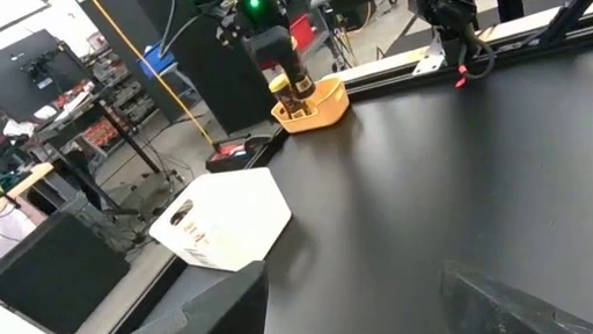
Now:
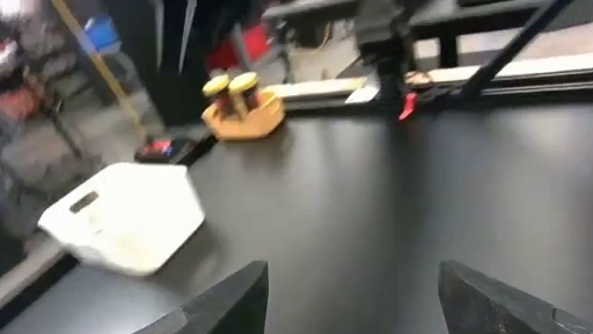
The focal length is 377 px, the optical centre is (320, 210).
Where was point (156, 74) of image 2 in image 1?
[211, 85]
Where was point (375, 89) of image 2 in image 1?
[440, 57]
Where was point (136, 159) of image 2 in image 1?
[207, 167]
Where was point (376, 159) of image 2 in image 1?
[451, 129]
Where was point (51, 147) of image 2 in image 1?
[133, 168]
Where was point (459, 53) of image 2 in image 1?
[523, 1]
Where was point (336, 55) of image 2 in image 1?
[382, 30]
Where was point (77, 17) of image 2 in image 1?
[136, 47]
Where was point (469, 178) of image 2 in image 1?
[558, 132]
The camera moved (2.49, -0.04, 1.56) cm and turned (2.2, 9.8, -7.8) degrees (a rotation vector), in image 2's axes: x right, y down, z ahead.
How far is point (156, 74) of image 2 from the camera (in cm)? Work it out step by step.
In image 1: (211, 85)
Lens distortion: small
With the camera's turn undone = (211, 85) rotated by (-2.2, -9.8, 7.8) degrees = (157, 75)
Shift in x = 157 - 156 = 1 px, too small to triangulate
Depth by eye ≈ 305.9 cm
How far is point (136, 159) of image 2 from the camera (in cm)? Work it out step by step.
In image 1: (207, 167)
Lens distortion: small
With the camera's turn undone = (207, 167) rotated by (-2.2, -9.8, 7.8) degrees = (140, 159)
Shift in x = 140 - 136 = 4 px, too small to triangulate
Depth by eye ≈ 223.3 cm
